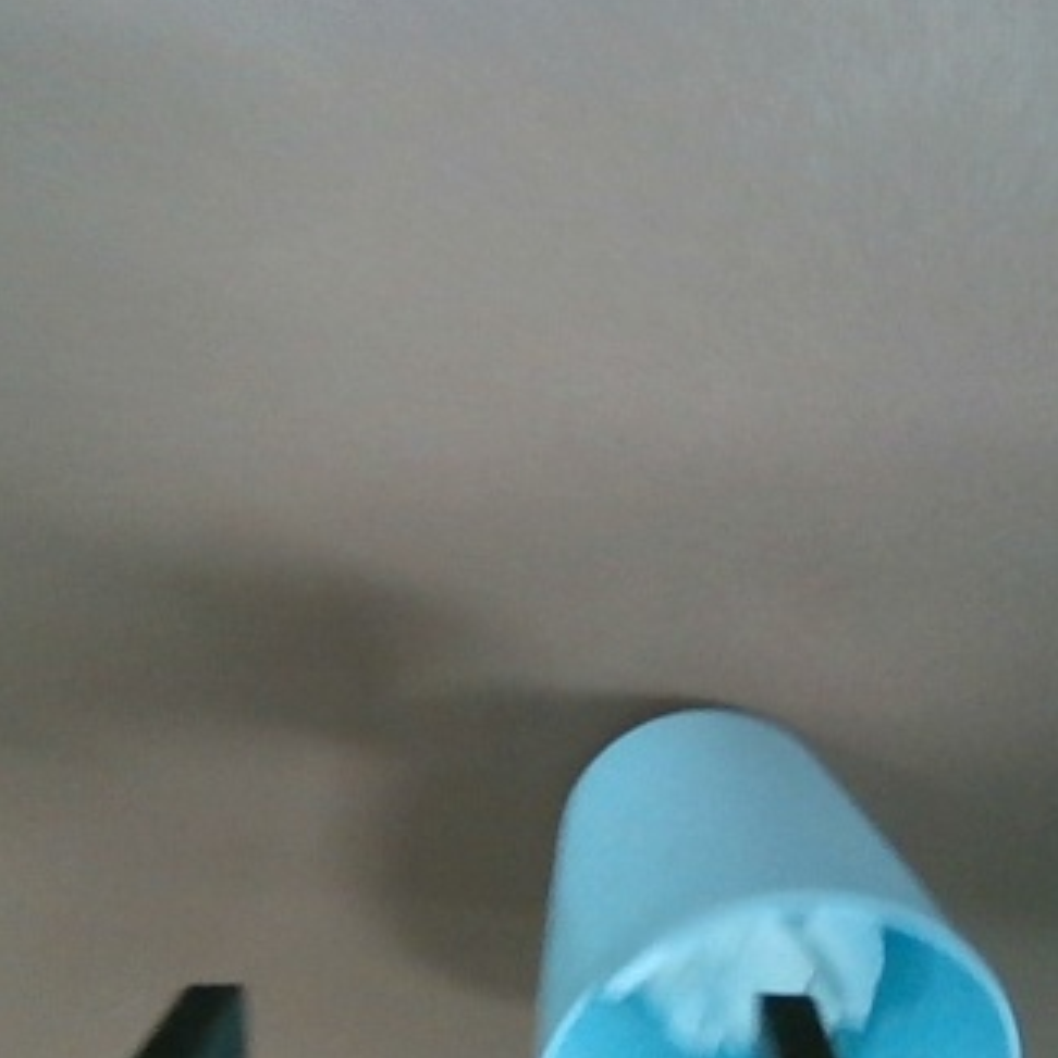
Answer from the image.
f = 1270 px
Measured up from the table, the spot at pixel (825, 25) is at 0.0 centimeters.
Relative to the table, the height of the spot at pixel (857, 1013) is 5.9 centimeters.
